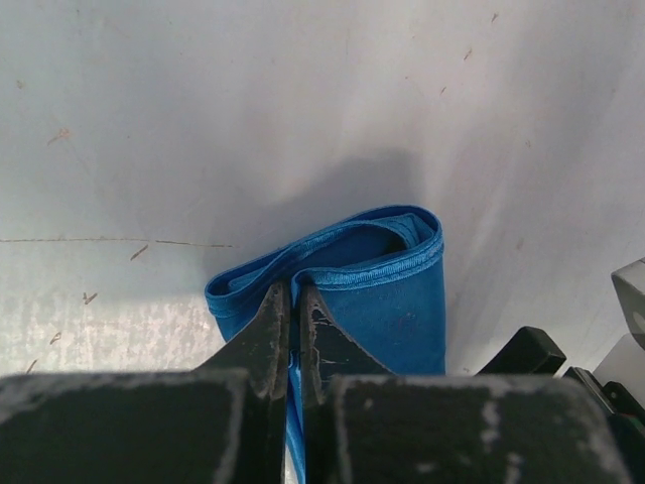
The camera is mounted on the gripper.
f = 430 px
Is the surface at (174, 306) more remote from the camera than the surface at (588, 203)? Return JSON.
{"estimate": false}
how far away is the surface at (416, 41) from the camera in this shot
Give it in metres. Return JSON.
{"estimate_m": 0.142}
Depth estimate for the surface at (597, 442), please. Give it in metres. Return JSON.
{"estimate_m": 0.031}
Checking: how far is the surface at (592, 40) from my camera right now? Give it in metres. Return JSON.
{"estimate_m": 0.184}
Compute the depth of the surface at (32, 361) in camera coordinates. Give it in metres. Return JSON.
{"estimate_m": 0.122}
